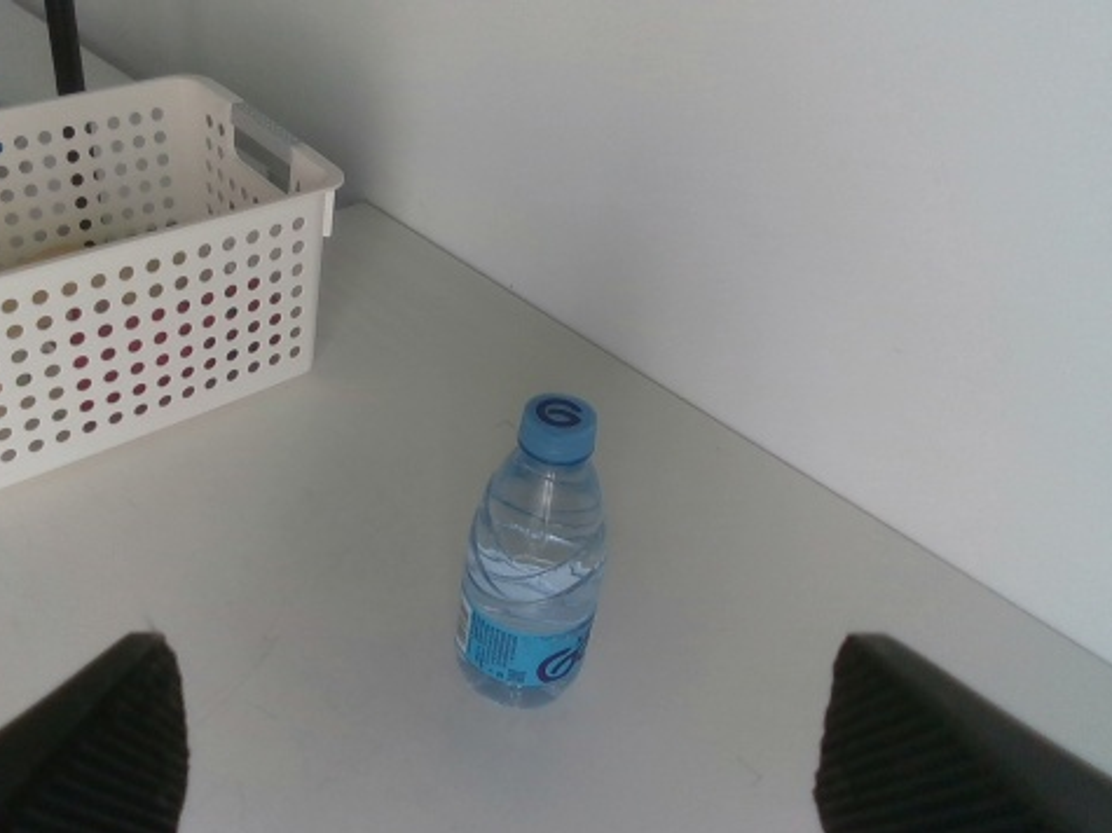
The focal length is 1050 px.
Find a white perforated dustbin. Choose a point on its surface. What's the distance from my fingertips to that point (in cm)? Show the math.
Where the fingertips would meet: pixel (504, 712), depth ≈ 11.9 cm
White perforated dustbin: pixel (80, 295), depth ≈ 54.5 cm
Forward = object depth − fingertip depth = 54.5 − 11.9 = 42.6 cm
Right of the fingertips ≈ -19.1 cm
Down from the fingertips ≈ -10.0 cm
Distance = √(forward² + right² + down²) = √(42.6² + (-19.1)² + (-10.0)²) = 47.7 cm
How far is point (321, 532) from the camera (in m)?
0.608
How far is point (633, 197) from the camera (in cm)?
68.4
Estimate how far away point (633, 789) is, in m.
0.490
